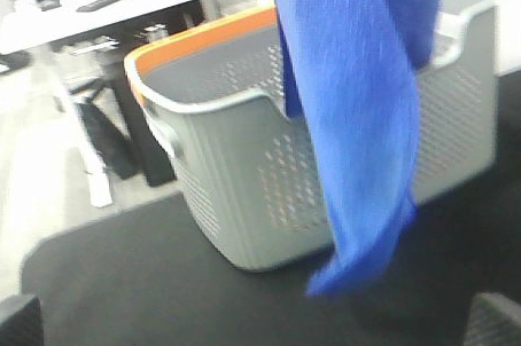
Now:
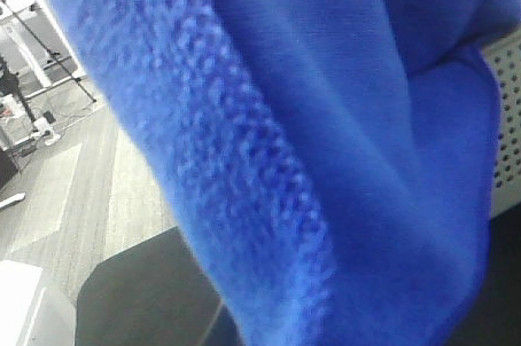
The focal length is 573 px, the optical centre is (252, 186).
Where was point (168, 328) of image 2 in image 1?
[122, 283]
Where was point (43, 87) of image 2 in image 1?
out of view
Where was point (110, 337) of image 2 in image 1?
[66, 291]
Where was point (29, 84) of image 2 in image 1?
out of view
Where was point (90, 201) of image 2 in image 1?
out of view
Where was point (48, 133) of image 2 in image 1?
out of view
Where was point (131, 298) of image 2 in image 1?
[84, 260]
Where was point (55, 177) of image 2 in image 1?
out of view
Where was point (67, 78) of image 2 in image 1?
out of view
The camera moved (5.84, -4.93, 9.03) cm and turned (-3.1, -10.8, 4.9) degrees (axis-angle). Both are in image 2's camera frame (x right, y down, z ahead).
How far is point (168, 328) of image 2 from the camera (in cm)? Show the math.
Same point in image 1: (122, 283)
Lens distortion: small
With the camera's turn undone = (122, 283) rotated by (3.1, 10.8, -4.9) degrees = (240, 255)
Parallax in y = 255 - 328 = -73 px
Pixels from centre = 255 - 186 = 69 px
Depth = (focal length · move down - pixels from centre · move ahead) / parallax = (573 · (-4.93) - 69 · 9.03) / (-73) = (-2824.89 - 623.07) / (-73) = -3447.96 / (-73) = 47.2 cm
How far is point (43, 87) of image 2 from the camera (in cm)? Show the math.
Same point in image 1: out of view, so can't triangulate
Estimated depth ≈ 403.0 cm
